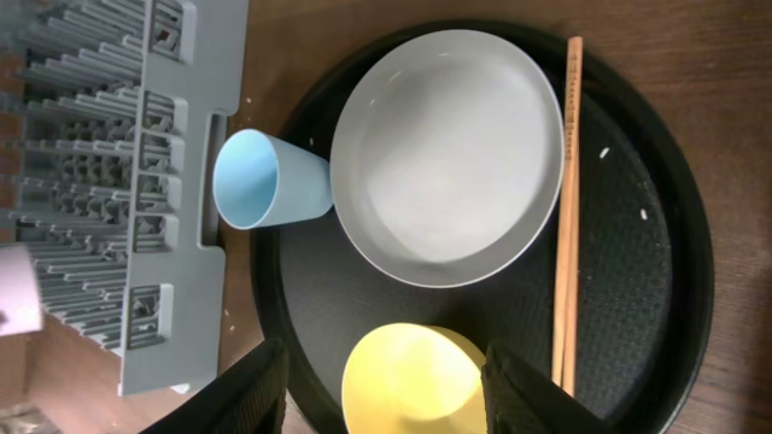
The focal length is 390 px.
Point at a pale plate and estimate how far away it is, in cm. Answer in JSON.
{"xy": [446, 160], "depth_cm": 30.2}
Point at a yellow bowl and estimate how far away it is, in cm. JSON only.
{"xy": [411, 374], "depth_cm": 30.3}
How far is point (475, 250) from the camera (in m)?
0.288
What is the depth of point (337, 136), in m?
0.336
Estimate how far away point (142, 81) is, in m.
0.364
